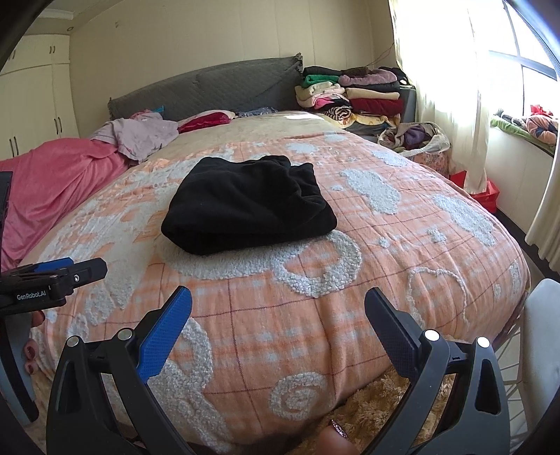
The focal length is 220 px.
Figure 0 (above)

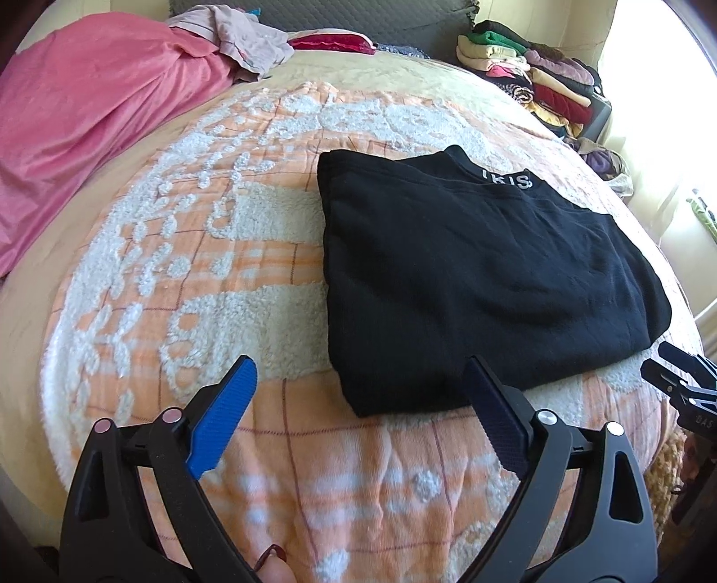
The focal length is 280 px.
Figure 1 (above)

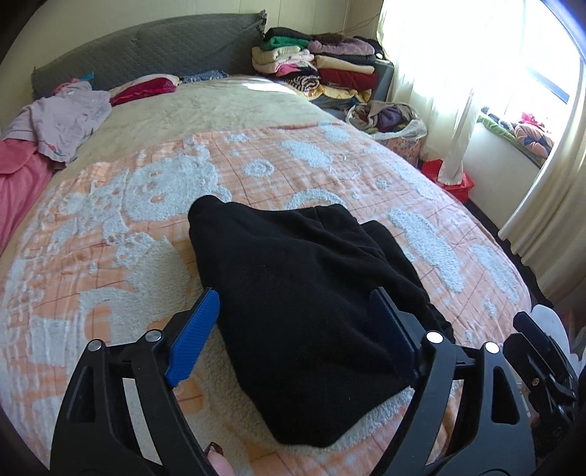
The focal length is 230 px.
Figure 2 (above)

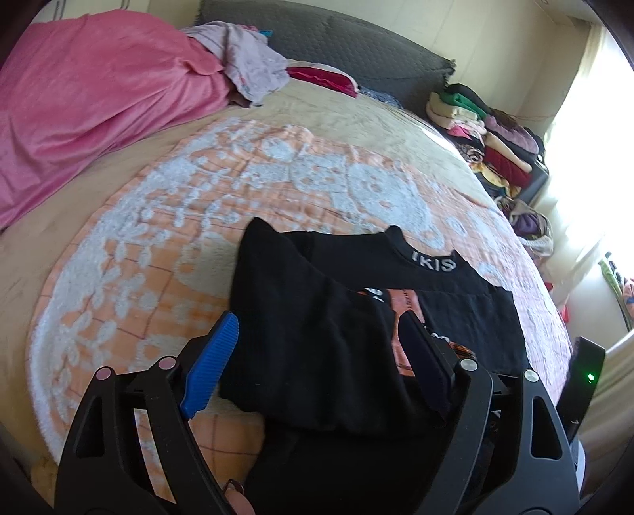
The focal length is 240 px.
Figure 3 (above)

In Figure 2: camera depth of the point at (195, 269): 247 millimetres
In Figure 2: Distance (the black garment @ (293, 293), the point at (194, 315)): 95 millimetres
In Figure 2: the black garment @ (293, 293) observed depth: 169 millimetres
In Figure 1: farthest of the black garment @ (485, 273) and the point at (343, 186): the point at (343, 186)
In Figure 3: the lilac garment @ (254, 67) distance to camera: 652 millimetres
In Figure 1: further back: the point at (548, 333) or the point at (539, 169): the point at (539, 169)
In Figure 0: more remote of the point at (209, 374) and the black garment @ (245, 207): the black garment @ (245, 207)
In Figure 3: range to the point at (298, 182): 384 millimetres
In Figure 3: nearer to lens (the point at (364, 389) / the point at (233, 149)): the point at (364, 389)
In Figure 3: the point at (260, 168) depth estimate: 382 millimetres
